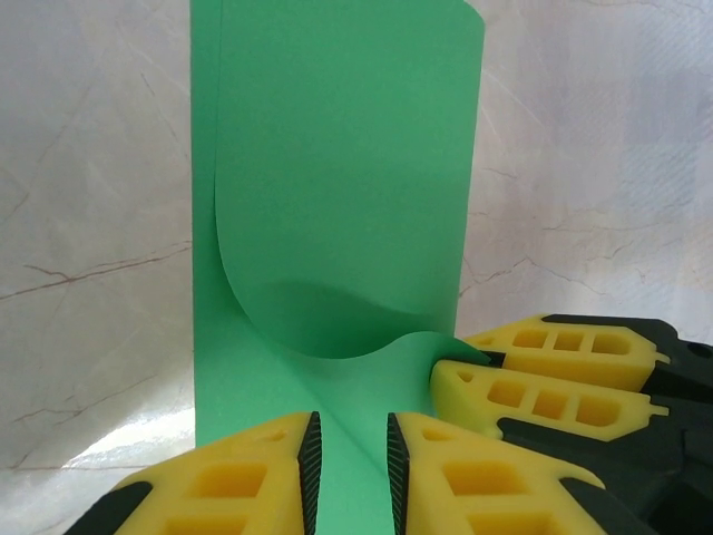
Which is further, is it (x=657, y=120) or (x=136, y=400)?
(x=657, y=120)

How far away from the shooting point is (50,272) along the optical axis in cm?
8.6

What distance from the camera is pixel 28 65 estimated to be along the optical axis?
7.9cm

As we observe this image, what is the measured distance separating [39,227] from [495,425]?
0.377ft

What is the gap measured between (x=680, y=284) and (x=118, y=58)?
391mm

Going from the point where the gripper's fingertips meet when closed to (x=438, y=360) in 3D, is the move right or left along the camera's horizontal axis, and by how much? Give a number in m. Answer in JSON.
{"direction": "right", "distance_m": 0.029}

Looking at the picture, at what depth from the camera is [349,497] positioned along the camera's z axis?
14.8 cm

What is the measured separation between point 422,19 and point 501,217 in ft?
0.263

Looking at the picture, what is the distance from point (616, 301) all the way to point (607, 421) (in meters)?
0.178

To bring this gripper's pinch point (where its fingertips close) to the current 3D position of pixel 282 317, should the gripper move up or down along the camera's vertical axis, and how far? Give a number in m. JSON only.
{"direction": "up", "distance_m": 0.022}

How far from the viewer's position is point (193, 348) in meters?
0.107

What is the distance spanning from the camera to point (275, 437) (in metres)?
0.078

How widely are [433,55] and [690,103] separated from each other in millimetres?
244

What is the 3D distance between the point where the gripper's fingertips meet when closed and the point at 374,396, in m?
0.050

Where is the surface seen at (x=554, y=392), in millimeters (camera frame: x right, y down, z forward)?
(57, 34, 121)

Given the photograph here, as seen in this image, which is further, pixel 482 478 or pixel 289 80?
pixel 289 80

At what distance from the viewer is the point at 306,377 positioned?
12.8 cm

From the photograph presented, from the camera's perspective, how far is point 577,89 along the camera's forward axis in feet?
0.637

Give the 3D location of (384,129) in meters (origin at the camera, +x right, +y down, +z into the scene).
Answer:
(0.010, -0.042, 0.131)

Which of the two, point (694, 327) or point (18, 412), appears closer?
point (18, 412)

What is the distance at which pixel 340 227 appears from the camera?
0.417ft

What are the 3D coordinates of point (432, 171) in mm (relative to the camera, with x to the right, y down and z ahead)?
(28, -33, 147)

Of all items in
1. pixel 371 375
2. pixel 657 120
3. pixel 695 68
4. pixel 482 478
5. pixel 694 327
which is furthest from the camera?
pixel 694 327

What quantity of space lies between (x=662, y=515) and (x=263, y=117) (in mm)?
137

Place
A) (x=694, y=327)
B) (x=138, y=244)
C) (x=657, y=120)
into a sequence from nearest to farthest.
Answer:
(x=138, y=244), (x=657, y=120), (x=694, y=327)

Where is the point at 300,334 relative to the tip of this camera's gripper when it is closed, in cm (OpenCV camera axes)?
(-1.5, -1.6, 3.2)

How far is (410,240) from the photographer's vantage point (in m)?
0.145
